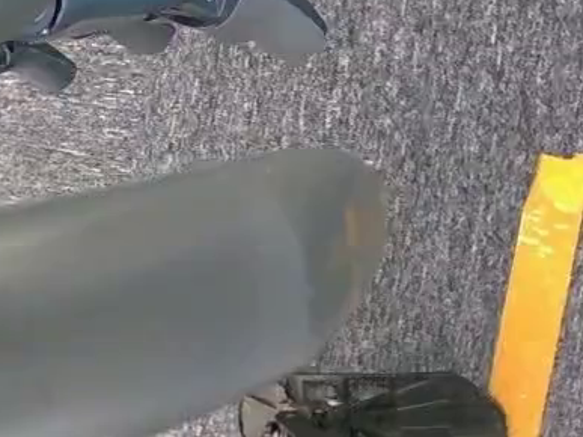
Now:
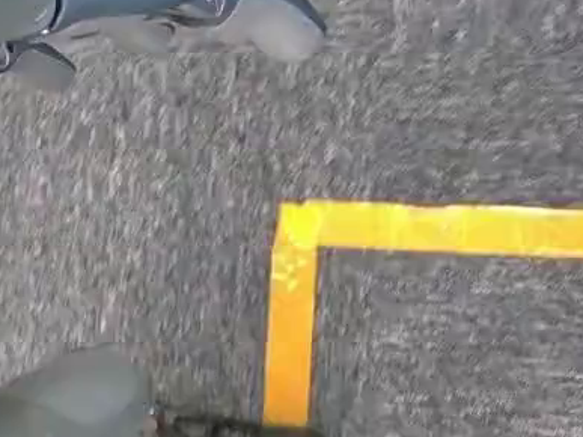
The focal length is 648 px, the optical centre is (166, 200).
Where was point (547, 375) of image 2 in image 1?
out of view
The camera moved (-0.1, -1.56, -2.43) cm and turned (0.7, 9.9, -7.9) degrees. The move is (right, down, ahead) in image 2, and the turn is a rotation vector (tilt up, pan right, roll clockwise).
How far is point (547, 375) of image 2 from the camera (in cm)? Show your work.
Match in image 1: out of view, so can't triangulate
Depth by eye: about 25.3 cm
